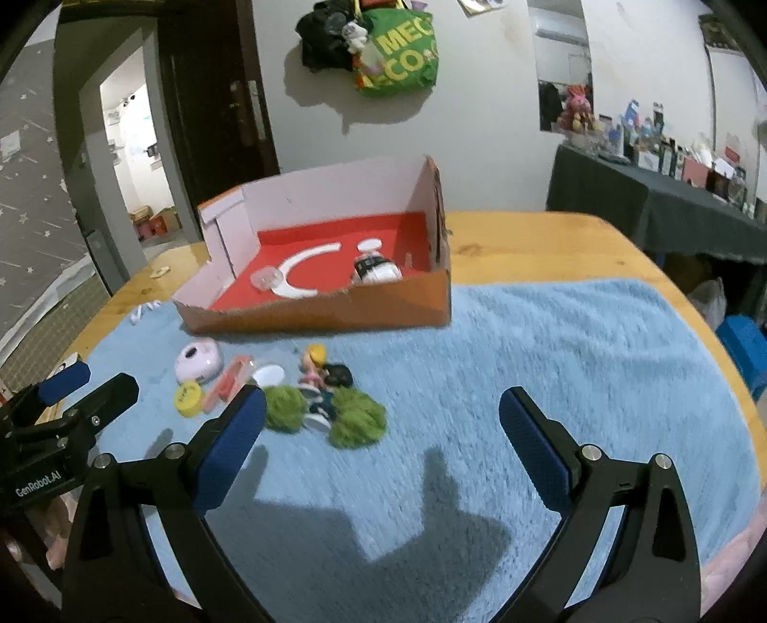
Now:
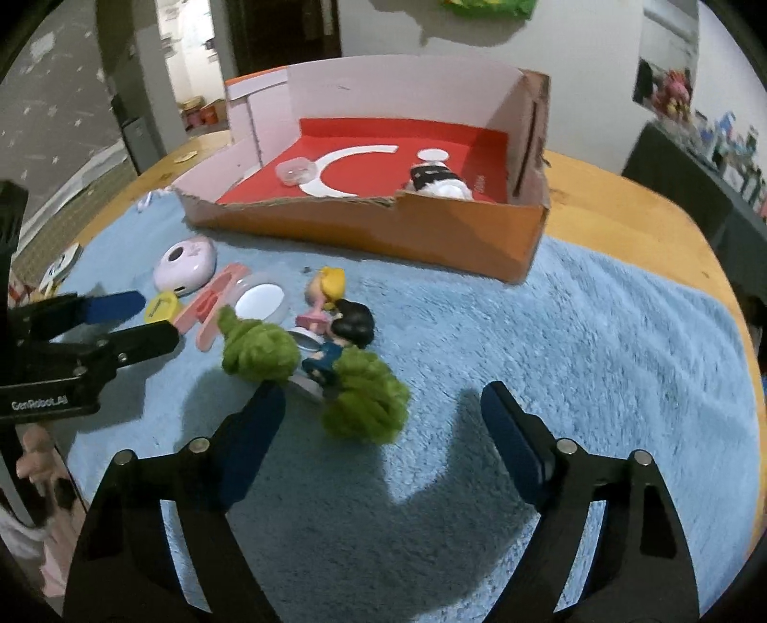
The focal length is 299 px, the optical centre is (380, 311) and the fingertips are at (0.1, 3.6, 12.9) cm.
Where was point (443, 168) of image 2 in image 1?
[378, 257]
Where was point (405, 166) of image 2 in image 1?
[349, 259]
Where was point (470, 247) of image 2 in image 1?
[404, 311]
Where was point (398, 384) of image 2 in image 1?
[376, 403]
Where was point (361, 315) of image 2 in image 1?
[342, 369]
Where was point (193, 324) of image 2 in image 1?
[217, 402]
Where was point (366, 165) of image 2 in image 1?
[319, 264]
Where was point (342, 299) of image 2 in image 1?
[326, 364]
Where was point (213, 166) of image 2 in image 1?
[200, 281]
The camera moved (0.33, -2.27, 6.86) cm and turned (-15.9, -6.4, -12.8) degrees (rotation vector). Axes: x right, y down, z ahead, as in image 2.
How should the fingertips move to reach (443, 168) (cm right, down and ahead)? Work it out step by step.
Same point in image 1: (378, 257)
Lens distortion: too large to triangulate
Depth: about 20.1 cm
Right of the camera: about 4.7 cm
Down from the camera: about -10.6 cm
From the fingertips = (right, down, depth) - fingertips = (4.7, -10.6, 20.1) - (0.1, 3.6, 12.9) = (4.6, -14.2, 7.2) cm
Between the fingers? no
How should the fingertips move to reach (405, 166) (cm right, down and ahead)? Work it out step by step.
Same point in image 1: (349, 259)
Lens distortion: small
Without the rotation = (349, 259) rotated by (15.9, 6.4, 12.8) degrees = (404, 165)
Shift in x = 404 - 405 = -1 px, too small to triangulate
Depth: about 25.6 cm
Right of the camera: about 2.3 cm
Down from the camera: about -13.6 cm
From the fingertips = (right, down, depth) - fingertips = (2.3, -13.6, 25.6) - (0.1, 3.6, 12.9) = (2.2, -17.2, 12.7) cm
Between the fingers? no
